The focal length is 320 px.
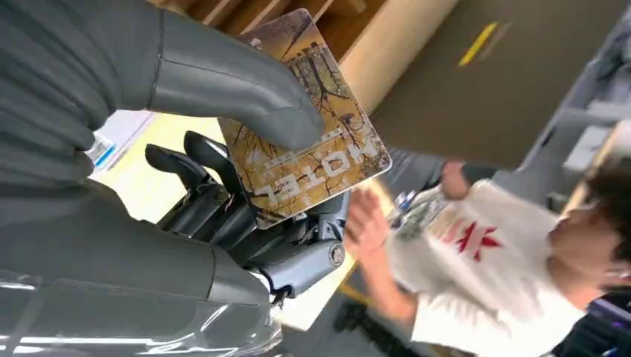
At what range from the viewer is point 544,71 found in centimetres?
32.4

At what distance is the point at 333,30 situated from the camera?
0.268m

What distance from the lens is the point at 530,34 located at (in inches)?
14.53

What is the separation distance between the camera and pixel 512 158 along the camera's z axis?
11.35 inches

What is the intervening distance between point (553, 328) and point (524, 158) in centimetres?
65.3

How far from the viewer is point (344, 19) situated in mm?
264

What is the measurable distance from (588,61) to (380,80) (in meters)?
0.244

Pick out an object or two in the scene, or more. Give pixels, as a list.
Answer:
- card (317, 163)

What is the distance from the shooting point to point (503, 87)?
1.144ft

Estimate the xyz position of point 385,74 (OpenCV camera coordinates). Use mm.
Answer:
(105, -160, 482)

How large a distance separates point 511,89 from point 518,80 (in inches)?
0.51

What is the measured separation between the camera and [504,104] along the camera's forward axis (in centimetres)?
33.3

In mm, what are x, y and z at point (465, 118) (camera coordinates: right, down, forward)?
(168, -70, 359)

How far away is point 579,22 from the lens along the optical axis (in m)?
0.330
